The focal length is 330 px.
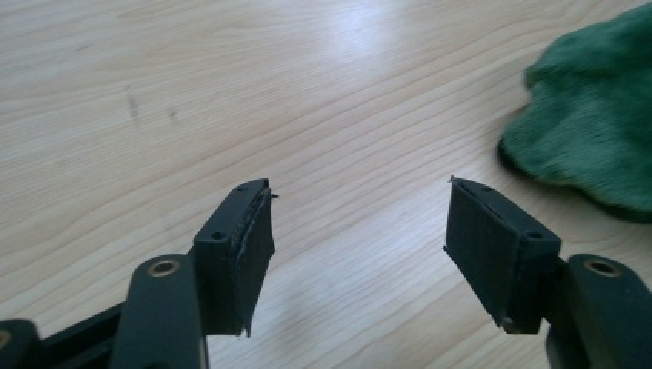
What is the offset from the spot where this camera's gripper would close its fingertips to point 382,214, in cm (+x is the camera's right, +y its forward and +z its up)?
(1.8, 5.3, -0.7)

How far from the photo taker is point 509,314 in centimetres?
7.4

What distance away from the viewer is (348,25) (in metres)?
0.25

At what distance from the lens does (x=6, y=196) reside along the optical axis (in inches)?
6.80

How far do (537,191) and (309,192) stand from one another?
119 millimetres

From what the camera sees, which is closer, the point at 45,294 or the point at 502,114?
the point at 45,294

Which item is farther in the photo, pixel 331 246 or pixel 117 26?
pixel 117 26

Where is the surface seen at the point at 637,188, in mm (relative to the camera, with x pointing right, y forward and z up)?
(140, 149, -2)

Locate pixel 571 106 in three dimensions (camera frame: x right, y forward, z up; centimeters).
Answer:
(11.6, 15.6, 3.7)

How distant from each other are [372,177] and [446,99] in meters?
0.08

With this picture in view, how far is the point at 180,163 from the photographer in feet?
0.60

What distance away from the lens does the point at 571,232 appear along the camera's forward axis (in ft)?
0.53

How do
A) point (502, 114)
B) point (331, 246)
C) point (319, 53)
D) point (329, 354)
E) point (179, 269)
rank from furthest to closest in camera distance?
point (319, 53)
point (502, 114)
point (331, 246)
point (329, 354)
point (179, 269)

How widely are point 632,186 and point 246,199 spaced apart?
170mm

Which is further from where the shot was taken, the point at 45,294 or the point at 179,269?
the point at 45,294

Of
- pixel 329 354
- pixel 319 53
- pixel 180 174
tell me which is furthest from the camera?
pixel 319 53

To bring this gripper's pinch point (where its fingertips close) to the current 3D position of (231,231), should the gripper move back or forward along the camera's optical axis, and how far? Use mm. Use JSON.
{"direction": "back", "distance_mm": 40}

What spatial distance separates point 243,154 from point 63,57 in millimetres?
158

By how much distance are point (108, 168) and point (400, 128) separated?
16.5 centimetres

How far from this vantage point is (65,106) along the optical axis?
0.672ft

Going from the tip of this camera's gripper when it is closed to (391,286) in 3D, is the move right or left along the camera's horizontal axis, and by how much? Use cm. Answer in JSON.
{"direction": "right", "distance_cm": 1.9}

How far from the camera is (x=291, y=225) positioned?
164 millimetres

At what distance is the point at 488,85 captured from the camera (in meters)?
0.21

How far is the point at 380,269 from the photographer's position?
153 mm

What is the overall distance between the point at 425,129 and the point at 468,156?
28 millimetres

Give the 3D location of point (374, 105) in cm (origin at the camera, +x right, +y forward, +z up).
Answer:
(2.9, 20.4, 4.9)

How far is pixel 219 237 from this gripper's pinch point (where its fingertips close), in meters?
0.05
